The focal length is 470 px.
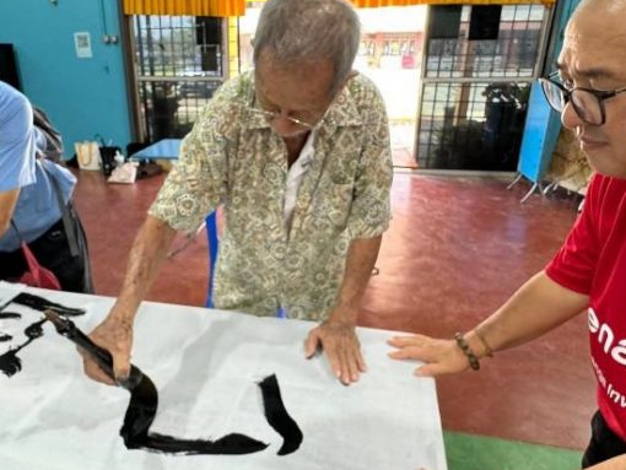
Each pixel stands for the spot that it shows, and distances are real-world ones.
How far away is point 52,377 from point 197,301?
1.82 m

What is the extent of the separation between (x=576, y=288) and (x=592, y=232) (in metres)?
0.12

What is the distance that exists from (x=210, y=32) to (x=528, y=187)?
3852mm

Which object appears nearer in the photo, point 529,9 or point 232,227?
point 232,227

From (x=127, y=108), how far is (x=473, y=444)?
16.8 ft

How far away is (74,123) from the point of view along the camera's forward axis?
548 cm

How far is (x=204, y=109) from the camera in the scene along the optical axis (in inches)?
44.8

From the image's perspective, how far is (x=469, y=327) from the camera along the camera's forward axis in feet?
8.85

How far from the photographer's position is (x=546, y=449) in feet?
6.13

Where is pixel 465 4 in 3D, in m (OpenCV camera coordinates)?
(1.47, -2.28, 4.78)

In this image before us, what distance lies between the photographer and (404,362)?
1.05m

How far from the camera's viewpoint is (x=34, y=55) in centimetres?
518

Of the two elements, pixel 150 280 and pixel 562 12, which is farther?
pixel 562 12

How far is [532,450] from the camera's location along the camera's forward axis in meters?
1.85

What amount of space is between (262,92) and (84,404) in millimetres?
720

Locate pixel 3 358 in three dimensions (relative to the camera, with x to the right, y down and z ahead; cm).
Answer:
(-70, 28, 100)

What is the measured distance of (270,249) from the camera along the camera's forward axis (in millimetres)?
1242

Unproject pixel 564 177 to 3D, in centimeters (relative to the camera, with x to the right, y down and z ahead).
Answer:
(227, -55, 465)

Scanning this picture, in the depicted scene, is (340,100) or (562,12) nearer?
(340,100)

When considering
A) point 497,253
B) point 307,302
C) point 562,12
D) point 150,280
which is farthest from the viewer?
point 562,12

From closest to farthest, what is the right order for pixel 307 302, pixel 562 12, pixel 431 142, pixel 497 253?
pixel 307 302 < pixel 497 253 < pixel 562 12 < pixel 431 142

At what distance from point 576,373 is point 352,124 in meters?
1.85

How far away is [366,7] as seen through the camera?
4.87 m
